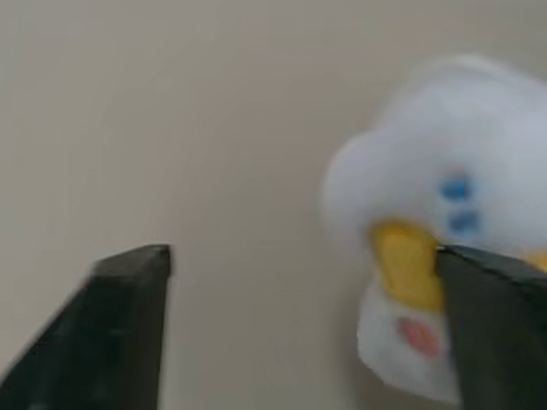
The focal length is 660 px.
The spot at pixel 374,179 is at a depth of 116 millimeters.
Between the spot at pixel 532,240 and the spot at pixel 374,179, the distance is 28 millimeters.
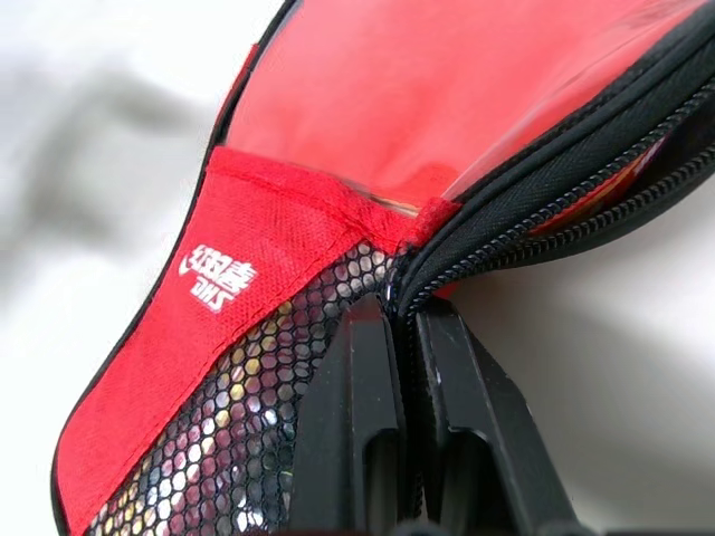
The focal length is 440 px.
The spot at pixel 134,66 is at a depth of 257 millimeters.
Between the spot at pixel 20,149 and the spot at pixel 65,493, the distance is 241 millimeters.
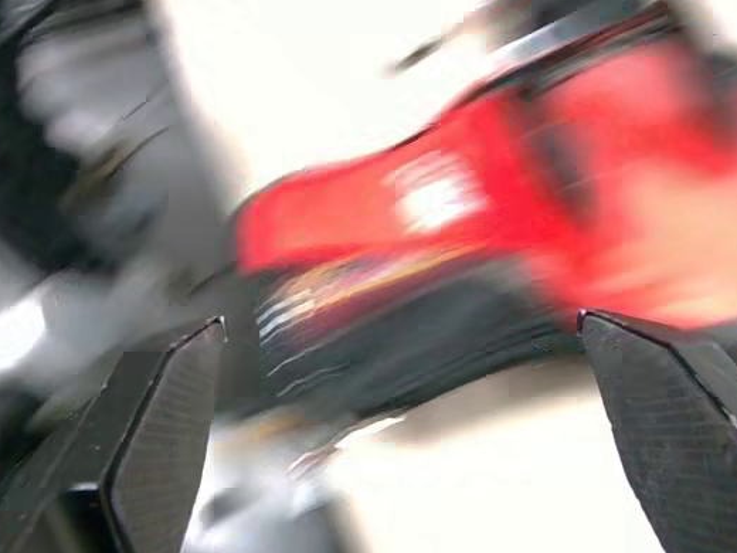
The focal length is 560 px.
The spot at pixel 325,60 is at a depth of 338 millimeters.
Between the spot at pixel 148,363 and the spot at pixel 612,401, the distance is 77 millimeters.
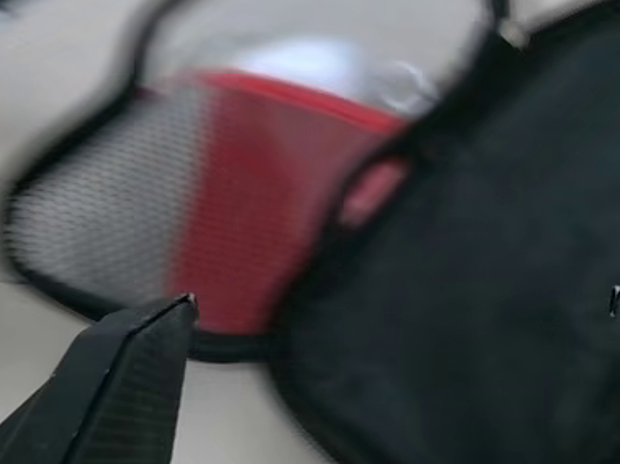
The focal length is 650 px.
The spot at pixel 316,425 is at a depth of 174 millimeters.
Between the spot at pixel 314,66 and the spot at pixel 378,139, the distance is 61 millimeters.
